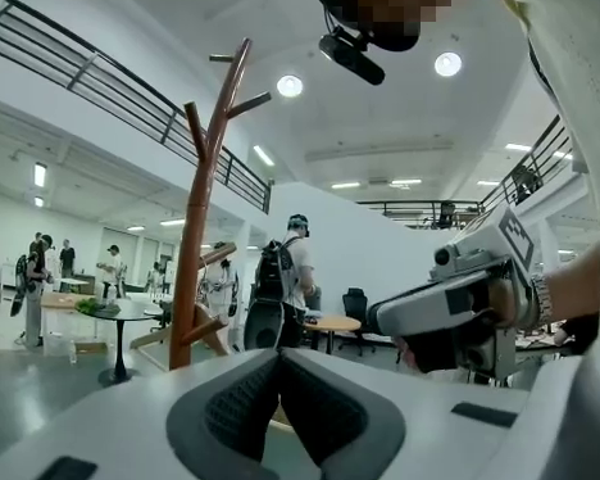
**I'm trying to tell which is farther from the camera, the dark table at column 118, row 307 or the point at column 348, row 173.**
The point at column 348, row 173 is farther.

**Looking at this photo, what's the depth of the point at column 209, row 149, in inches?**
I'd estimate 11.7 inches.

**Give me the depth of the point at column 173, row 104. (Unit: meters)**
I'd estimate 2.537 meters.

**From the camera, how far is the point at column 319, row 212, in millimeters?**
Close to 4746 millimeters.

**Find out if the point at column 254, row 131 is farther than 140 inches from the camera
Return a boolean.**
true

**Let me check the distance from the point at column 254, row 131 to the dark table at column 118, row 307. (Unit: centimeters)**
Approximately 557.5 centimeters.

